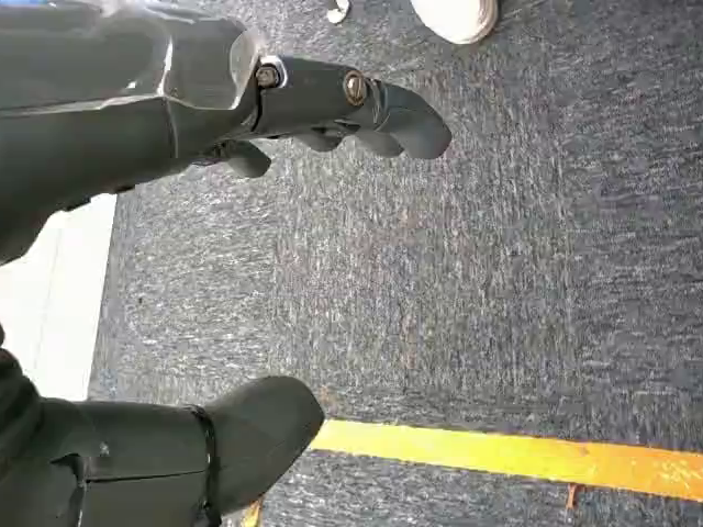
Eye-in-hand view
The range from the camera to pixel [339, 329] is 73.2 centimetres.
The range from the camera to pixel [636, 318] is 51.7 centimetres.
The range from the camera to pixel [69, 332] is 110.0 centimetres.
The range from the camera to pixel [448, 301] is 64.3 centimetres.
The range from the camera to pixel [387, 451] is 65.1 centimetres.
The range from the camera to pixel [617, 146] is 56.2 centimetres.
